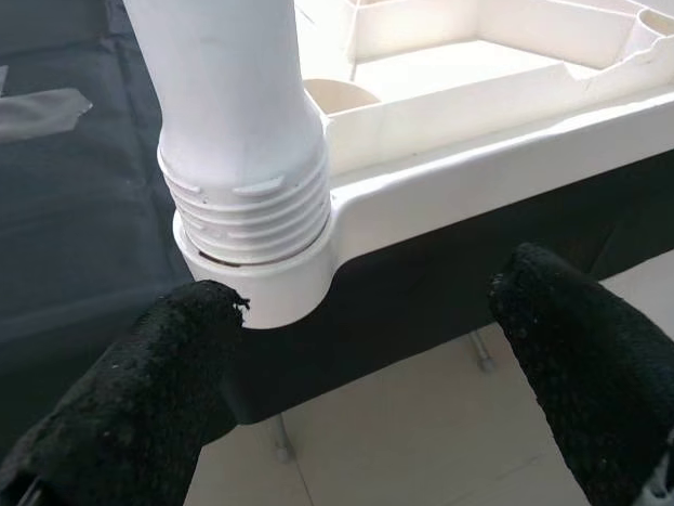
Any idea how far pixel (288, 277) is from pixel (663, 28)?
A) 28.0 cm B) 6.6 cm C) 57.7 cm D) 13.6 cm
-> A)
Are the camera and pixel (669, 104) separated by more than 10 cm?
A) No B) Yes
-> B)
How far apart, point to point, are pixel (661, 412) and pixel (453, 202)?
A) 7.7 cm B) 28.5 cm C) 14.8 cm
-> C)
